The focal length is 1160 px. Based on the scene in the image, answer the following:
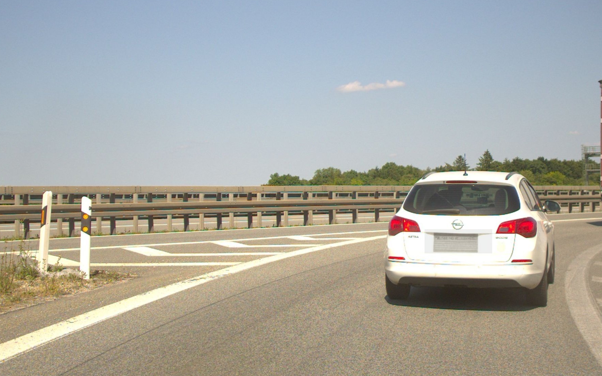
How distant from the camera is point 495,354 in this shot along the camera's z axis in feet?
31.5

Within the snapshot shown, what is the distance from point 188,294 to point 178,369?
4.53 m

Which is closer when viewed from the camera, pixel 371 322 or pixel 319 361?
pixel 319 361

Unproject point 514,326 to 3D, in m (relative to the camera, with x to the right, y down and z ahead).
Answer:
(2.08, 1.34, 11.36)

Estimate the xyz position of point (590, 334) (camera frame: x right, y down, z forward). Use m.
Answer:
(2.70, 1.36, 10.91)

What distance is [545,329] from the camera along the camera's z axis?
443 inches

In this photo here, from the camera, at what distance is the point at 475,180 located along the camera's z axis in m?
12.2

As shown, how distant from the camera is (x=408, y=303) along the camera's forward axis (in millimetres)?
12667

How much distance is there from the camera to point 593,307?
13.0m

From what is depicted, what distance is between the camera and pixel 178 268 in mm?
16786

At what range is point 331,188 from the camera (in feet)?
115

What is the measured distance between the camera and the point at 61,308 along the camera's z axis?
11.8m

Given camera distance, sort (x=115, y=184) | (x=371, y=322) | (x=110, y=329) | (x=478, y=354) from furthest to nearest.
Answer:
(x=115, y=184) > (x=371, y=322) > (x=110, y=329) > (x=478, y=354)

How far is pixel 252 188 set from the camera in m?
31.8

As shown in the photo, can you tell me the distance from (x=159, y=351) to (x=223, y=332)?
118 centimetres

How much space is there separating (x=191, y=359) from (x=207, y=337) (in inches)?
43.2

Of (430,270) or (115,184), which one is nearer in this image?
(430,270)

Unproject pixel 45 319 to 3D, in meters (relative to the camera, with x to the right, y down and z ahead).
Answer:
(-2.43, 1.24, 11.08)

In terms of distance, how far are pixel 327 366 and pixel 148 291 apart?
5036 mm

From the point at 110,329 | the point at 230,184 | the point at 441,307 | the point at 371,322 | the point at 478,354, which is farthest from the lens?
the point at 230,184

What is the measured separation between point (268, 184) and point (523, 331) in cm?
2140

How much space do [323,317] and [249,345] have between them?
6.39 feet
